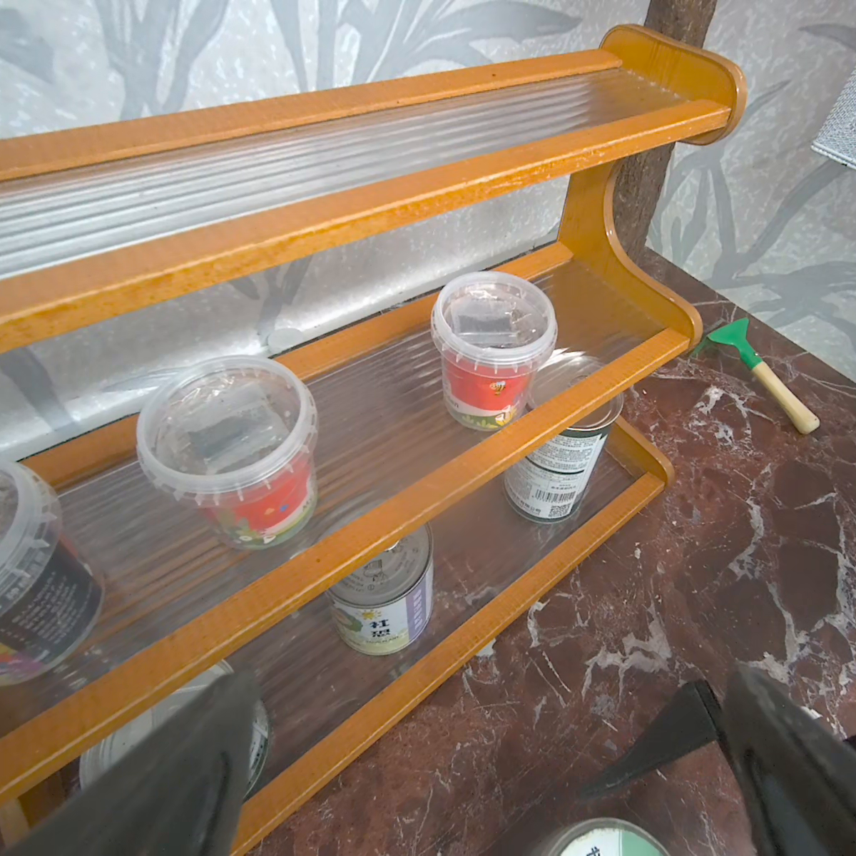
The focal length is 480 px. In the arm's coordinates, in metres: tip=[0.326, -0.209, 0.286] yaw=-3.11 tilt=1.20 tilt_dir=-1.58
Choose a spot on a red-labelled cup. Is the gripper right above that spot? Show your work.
Red-labelled cup: pixel (491, 313)
Spot straight below the gripper: (441, 826)
Gap right in the image ≈ 0.009 m
Gap up in the image ≈ 0.200 m
Image right, in the arm's axes = (cos(yaw), sin(yaw)) = (cos(-3.11), sin(-3.11)) = (-1.000, -0.032)
Image up, in the arm's axes = (-sin(yaw), cos(yaw)) = (0.032, -1.000)
Move = gap right × image right + gap up × image up = 0.009 × (-1.000, -0.032) + 0.200 × (0.032, -1.000) = (-0.003, -0.200) m
Target = tip + move = (0.326, -0.209) + (-0.003, -0.200) = (0.323, -0.409) m
Length of the move = √((-0.003)² + (-0.200)²) = 0.200 m
Lined up (within 0.02 m)? 0.200 ≥ 0.02, so no
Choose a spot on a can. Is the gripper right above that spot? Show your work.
Can: pixel (548, 479)
Spot straight below the gripper: (441, 826)
Gap right in the image ≈ 0.069 m
Gap up in the image ≈ 0.194 m
Image right, in the arm's axes = (cos(yaw), sin(yaw)) = (cos(-3.11), sin(-3.11)) = (-1.000, -0.032)
Image up, in the arm's axes = (-sin(yaw), cos(yaw)) = (0.032, -1.000)
Move = gap right × image right + gap up × image up = 0.069 × (-1.000, -0.032) + 0.194 × (0.032, -1.000) = (-0.063, -0.196) m
Target = tip + move = (0.326, -0.209) + (-0.063, -0.196) = (0.263, -0.405) m
Length of the move = √((-0.063)² + (-0.196)²) = 0.206 m
Lined up (within 0.02 m)? 0.206 ≥ 0.02, so no
